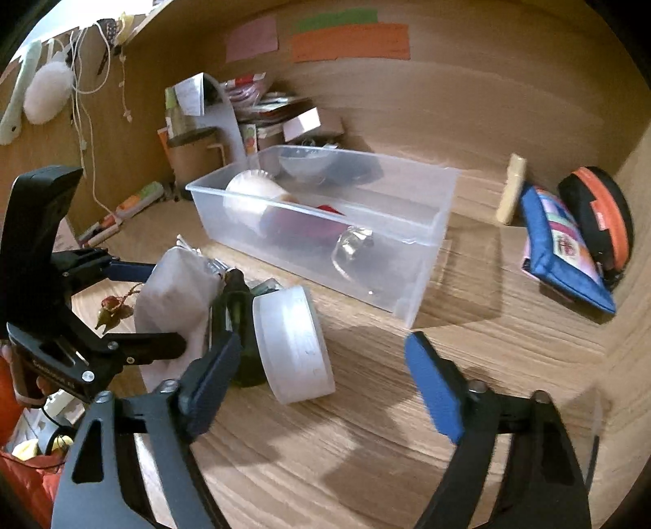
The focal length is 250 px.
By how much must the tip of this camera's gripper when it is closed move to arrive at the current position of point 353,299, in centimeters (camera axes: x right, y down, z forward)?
(2.4, -1.3, 7.3)

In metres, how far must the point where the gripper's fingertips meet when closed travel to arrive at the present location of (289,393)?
0.03

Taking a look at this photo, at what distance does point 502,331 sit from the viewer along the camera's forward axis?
0.532 feet

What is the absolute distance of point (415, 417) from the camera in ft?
0.41

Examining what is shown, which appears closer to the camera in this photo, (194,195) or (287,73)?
(194,195)

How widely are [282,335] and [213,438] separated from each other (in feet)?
0.29

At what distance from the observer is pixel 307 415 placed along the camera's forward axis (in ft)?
0.43

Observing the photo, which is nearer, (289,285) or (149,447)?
(149,447)

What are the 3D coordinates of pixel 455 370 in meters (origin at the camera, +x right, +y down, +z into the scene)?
(0.047, 0.035, 0.076)

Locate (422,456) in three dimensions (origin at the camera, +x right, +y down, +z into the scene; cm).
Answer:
(5.7, 10.6, 10.5)

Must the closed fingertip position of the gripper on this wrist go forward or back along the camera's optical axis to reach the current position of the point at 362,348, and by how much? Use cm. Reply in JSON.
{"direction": "forward", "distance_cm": 3.8}

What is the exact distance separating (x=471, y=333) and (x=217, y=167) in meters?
0.41

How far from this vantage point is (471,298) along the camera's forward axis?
0.19 metres

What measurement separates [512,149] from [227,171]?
0.39 meters

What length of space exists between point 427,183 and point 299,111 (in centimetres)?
26.5

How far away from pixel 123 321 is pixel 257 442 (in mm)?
181

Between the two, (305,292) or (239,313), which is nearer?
(305,292)

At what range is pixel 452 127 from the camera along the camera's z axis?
283mm

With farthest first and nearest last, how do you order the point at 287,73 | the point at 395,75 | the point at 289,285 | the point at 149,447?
the point at 287,73 > the point at 395,75 > the point at 289,285 > the point at 149,447

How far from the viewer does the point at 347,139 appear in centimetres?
38.5

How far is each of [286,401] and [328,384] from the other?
24 millimetres

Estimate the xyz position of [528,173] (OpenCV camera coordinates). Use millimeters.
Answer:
(294, -138, 248)

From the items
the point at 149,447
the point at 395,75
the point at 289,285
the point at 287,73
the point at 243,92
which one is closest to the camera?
the point at 149,447

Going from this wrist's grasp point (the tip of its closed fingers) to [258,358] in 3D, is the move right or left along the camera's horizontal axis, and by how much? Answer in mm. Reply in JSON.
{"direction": "left", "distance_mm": 38}

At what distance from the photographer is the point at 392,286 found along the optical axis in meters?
0.17

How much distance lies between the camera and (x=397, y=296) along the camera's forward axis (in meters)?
0.17

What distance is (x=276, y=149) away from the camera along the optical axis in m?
0.33
